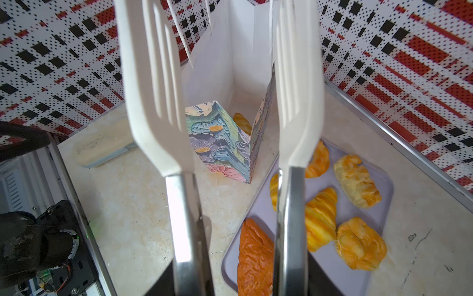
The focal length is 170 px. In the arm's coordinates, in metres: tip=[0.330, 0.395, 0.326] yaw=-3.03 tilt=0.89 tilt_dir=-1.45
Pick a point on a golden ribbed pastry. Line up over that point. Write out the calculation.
Golden ribbed pastry: pixel (360, 246)
Going straight down, the gripper lands at: (239, 228)
Offset right in the image: about 0.228 m
Offset up in the image: about -0.029 m
Image right, in the arm's axes = (cos(yaw), sin(yaw)) = (cos(-3.03), sin(-3.03)) = (-0.994, -0.111)
Image up, in the arm's axes = (-sin(yaw), cos(yaw)) = (0.111, -0.994)
Move = offset right * image right + offset up * image up = 0.228 * (-0.994, -0.111) + (-0.029) * (0.111, -0.994) = (-0.230, 0.004) m
New position = tip + move = (0.330, 0.395) + (-0.230, 0.004) = (0.100, 0.399) m
Length of the move = sqrt((-0.230)^2 + 0.004^2) = 0.230 m
Lined up to begin with (within 0.02 m)? 0.230 >= 0.02, so no
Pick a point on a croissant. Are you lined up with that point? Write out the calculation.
Croissant: pixel (319, 164)
Going straight down, the gripper lands at: (239, 228)
Offset right in the image: about 0.190 m
Offset up in the image: about 0.128 m
Image right, in the arm's axes = (cos(yaw), sin(yaw)) = (cos(-3.03), sin(-3.03)) = (-0.994, -0.111)
Image up, in the arm's axes = (-sin(yaw), cos(yaw)) = (0.111, -0.994)
Move = offset right * image right + offset up * image up = 0.190 * (-0.994, -0.111) + 0.128 * (0.111, -0.994) = (-0.175, -0.148) m
New position = tip + move = (0.330, 0.395) + (-0.175, -0.148) = (0.155, 0.247) m
Length of the move = sqrt((-0.175)^2 + (-0.148)^2) = 0.229 m
Lined up (within 0.02 m)? 0.229 >= 0.02, so no
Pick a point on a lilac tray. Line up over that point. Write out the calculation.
Lilac tray: pixel (350, 281)
Going straight down, the gripper lands at: (239, 228)
Offset right in the image: about 0.224 m
Offset up in the image: about -0.092 m
Image right, in the arm's axes = (cos(yaw), sin(yaw)) = (cos(-3.03), sin(-3.03)) = (-0.994, -0.111)
Image up, in the arm's axes = (-sin(yaw), cos(yaw)) = (0.111, -0.994)
Move = offset right * image right + offset up * image up = 0.224 * (-0.994, -0.111) + (-0.092) * (0.111, -0.994) = (-0.233, 0.067) m
New position = tip + move = (0.330, 0.395) + (-0.233, 0.067) = (0.097, 0.462) m
Length of the move = sqrt((-0.233)^2 + 0.067^2) = 0.242 m
Lined up to begin with (within 0.02 m)? 0.242 >= 0.02, so no
